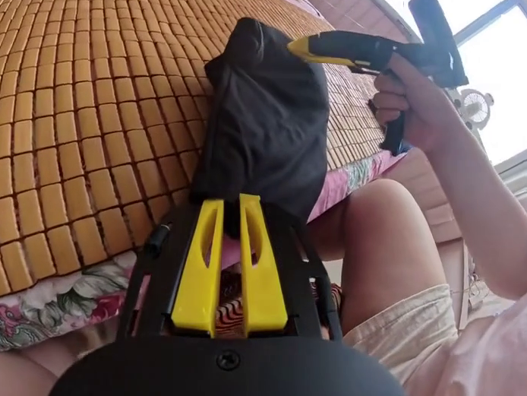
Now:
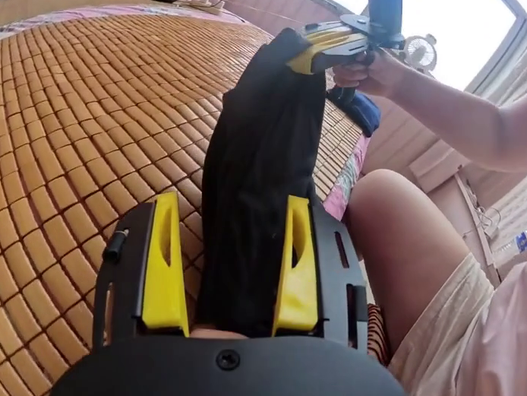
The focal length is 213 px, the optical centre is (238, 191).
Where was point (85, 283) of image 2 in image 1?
[107, 128]
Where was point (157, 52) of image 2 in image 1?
[230, 8]
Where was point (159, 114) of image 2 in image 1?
[213, 49]
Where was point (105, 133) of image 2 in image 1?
[167, 44]
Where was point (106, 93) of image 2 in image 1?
[177, 21]
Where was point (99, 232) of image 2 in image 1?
[135, 102]
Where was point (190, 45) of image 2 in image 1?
[260, 14]
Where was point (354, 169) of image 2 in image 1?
[367, 170]
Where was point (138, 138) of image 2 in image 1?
[191, 57]
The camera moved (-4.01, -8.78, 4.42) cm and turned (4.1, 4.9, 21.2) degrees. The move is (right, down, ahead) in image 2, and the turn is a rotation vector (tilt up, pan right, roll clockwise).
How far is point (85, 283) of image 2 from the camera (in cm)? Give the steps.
Same point in image 1: (107, 128)
Lens distortion: too large to triangulate
Depth ≈ 17.2 cm
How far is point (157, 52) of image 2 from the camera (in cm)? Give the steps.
Same point in image 1: (230, 8)
Lens distortion: too large to triangulate
Depth ≈ 51.0 cm
